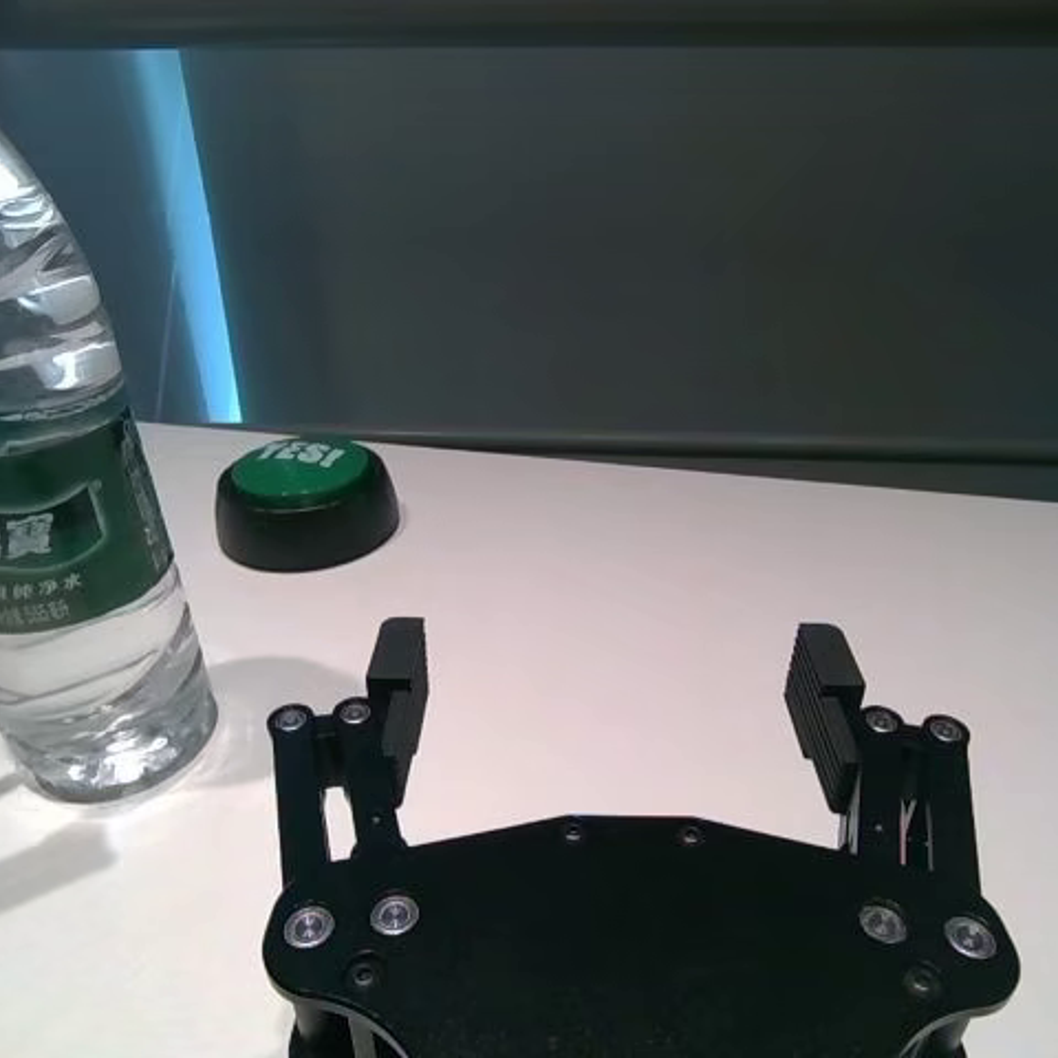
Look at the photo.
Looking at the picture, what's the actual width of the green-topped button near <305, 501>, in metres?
Best guess: 0.081 m.
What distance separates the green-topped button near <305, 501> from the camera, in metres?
Estimated at 0.386 m.
